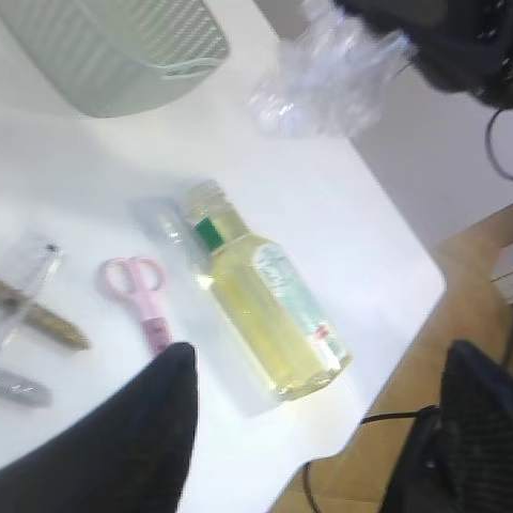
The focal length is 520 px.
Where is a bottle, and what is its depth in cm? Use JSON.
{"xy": [276, 314], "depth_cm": 43.3}
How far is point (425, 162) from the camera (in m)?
1.196
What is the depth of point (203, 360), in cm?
42.1
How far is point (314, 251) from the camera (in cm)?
59.4
